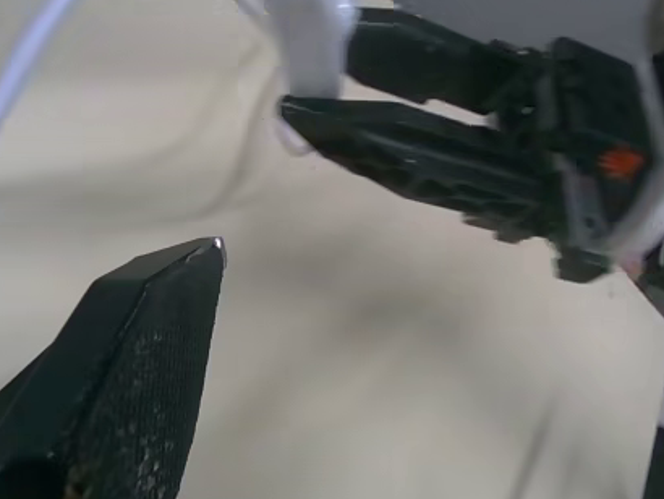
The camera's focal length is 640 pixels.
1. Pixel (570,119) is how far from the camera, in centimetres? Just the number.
17.0
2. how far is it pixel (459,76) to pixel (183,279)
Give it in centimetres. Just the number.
13.7
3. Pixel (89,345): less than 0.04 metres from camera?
No
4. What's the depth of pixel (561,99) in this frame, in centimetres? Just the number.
17.7
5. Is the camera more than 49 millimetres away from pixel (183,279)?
Yes
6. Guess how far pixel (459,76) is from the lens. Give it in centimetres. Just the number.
19.6
